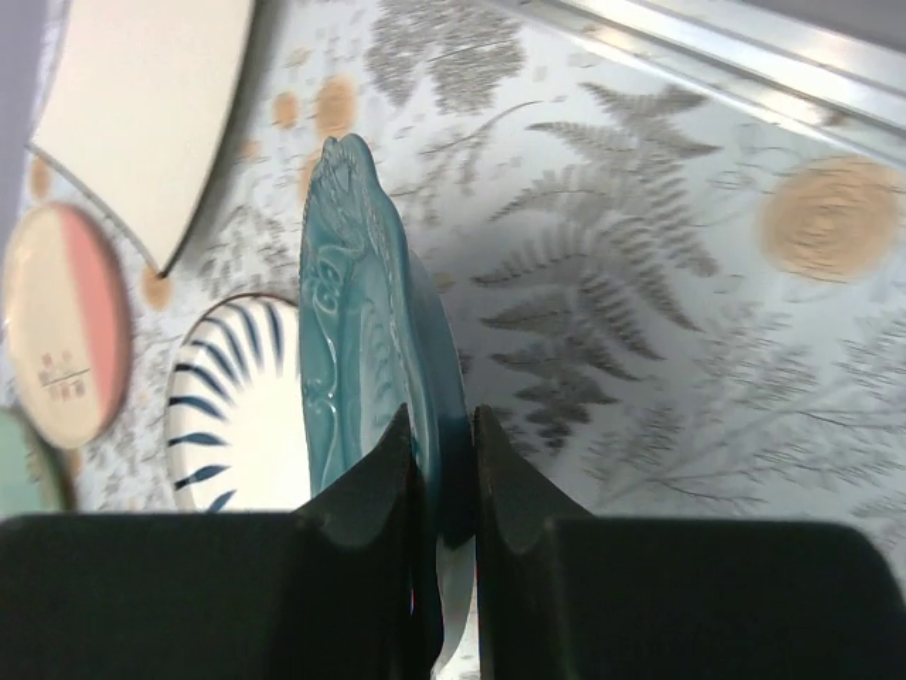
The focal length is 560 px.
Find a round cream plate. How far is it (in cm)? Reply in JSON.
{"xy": [64, 291], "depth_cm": 46.8}
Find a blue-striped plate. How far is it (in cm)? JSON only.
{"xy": [234, 425], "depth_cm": 35.9}
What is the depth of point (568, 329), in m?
0.24
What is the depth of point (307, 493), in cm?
33.0
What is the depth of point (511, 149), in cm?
24.6
